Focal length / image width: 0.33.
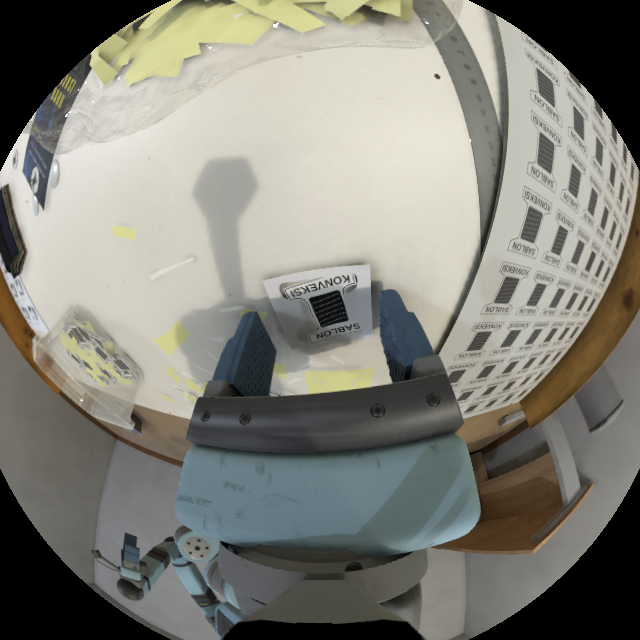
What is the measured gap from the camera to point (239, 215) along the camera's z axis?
97 millimetres

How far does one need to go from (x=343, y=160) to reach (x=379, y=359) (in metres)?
0.149

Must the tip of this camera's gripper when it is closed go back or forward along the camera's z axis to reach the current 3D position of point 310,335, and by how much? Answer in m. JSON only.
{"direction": "forward", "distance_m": 0.020}

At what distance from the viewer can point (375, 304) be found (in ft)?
0.446

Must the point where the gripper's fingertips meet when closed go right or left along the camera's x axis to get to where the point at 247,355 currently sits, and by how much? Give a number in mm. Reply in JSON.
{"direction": "left", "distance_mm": 38}

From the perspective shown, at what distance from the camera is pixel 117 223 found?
0.087m

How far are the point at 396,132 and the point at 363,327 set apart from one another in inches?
4.83

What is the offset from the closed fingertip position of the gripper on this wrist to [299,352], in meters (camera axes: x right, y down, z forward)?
(-0.018, 0.023, 0.036)

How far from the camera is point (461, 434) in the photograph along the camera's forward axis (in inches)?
29.49

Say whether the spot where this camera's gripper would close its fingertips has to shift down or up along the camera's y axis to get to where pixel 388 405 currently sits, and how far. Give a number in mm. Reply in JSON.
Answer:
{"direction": "down", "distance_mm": 23}

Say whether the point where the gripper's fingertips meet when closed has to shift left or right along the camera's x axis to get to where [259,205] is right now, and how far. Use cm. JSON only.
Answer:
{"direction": "left", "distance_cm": 3.2}

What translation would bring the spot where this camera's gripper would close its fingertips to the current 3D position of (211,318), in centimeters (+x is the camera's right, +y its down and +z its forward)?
(-8.2, -0.4, 1.2)

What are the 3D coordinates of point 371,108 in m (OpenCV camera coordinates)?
(0.024, -0.097, 0.061)

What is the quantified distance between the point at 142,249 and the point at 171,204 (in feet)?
0.141

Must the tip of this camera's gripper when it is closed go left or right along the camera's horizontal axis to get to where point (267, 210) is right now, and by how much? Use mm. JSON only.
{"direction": "left", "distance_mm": 28}

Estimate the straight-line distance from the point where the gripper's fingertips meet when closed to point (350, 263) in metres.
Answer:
0.041

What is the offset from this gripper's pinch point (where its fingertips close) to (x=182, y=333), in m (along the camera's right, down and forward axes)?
(-0.118, 0.009, 0.023)

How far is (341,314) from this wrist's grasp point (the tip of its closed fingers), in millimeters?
17

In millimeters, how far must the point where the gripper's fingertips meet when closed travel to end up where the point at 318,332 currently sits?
20

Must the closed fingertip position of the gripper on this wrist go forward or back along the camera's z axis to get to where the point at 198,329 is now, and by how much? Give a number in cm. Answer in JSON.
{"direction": "forward", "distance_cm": 2.0}
